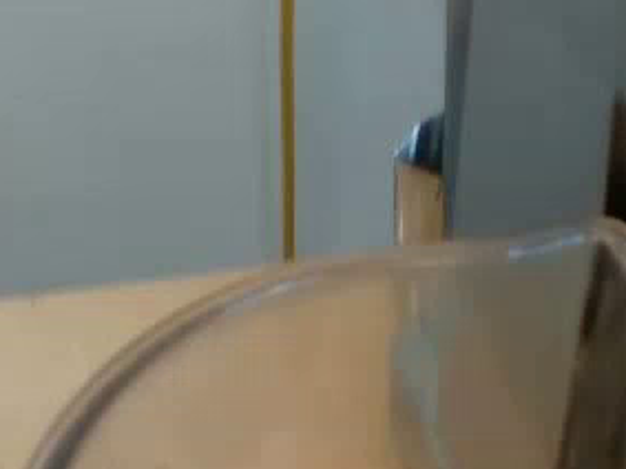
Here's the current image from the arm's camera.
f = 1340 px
For this image, determine the depth of pixel column 228, row 43. Report lengths in cm. Digits only.
106.0
Where along the depth axis is pixel column 171, row 235, counting from the camera (cm)? Digits only.
111.3
how far apart pixel column 43, row 102 and pixel column 253, row 193
Report lengths in cm. Digits only.
17.9
Is distance camera to pixel column 419, row 40 smaller than 50 centimeters? Return a boolean.
False
What distance separates pixel column 228, row 43 from pixel column 171, row 235 (cm)? Digits only.
16.5
What's the spatial distance between pixel column 233, row 242 and pixel column 419, row 40 (cm)? Digits only.
22.3
What's the range from the camera to pixel column 270, row 118 (cm)? Digits only.
109.0
Looking at this photo, what's the depth of pixel column 233, row 242 (cm)? Digits only.
112.7
